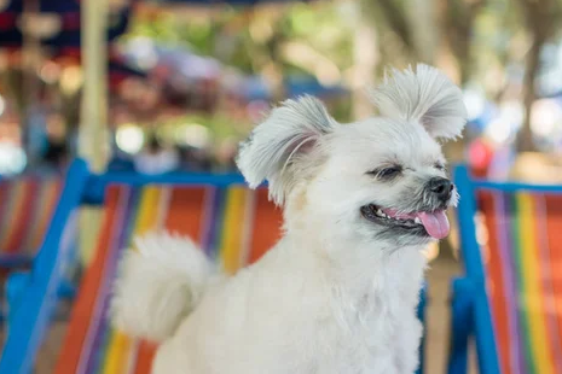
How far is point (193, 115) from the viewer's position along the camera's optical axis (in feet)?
66.6

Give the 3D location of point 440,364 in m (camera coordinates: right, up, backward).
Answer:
(0.98, -1.10, -4.56)

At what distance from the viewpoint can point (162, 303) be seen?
2040 mm

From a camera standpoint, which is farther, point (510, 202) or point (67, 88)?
point (67, 88)

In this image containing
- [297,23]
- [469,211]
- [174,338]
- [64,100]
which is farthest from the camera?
[297,23]

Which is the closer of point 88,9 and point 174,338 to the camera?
point 174,338

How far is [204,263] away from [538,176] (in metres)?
9.19

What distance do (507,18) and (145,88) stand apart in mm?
9209

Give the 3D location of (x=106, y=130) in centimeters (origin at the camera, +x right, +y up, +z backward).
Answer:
(-124, 40, -539)

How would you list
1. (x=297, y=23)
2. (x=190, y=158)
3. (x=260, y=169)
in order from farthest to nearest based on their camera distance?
(x=297, y=23) > (x=190, y=158) > (x=260, y=169)

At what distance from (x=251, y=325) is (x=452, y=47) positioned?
321 inches

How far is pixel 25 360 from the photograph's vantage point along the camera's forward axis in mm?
2139

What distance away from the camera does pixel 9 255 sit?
5478 mm

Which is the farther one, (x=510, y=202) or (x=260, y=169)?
(x=510, y=202)

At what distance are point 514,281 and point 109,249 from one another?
1.46 meters

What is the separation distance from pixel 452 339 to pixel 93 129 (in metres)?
3.41

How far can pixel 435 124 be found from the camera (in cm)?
192

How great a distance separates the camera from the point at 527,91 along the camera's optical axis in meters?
11.9

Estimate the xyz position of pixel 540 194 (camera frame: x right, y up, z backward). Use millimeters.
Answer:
(974, -29, -2778)

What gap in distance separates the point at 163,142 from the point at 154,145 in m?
5.15

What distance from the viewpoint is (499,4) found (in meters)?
18.7

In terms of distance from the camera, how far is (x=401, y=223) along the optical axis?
1.63 meters

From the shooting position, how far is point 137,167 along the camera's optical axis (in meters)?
10.4
